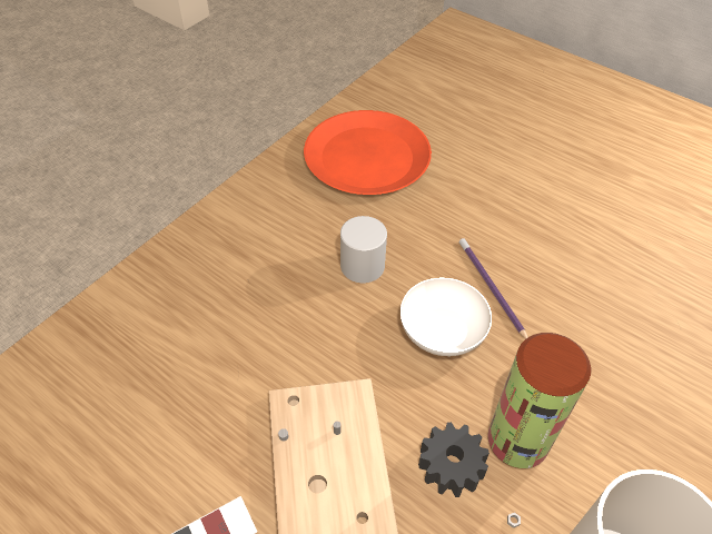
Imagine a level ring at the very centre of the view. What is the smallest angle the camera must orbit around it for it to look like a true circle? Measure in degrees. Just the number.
39
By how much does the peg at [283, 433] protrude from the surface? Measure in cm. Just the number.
0.7
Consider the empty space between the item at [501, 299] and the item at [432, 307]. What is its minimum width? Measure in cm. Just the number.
2.8
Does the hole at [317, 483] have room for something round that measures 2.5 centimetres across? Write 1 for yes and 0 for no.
0
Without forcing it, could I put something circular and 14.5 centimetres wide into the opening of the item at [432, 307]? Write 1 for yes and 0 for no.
0
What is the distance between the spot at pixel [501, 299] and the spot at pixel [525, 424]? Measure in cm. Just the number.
18.7
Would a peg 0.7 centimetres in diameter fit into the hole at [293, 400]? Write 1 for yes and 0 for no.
1
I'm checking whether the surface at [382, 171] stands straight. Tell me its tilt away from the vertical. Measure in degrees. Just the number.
90
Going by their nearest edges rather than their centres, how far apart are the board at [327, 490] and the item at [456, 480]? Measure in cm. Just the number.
2.8
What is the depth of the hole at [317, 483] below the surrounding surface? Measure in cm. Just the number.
1.0
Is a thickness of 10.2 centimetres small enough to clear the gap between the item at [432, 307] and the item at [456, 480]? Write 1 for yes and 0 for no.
0
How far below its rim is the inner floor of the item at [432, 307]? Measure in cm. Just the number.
2.5
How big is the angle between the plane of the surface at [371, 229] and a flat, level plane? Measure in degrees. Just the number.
0
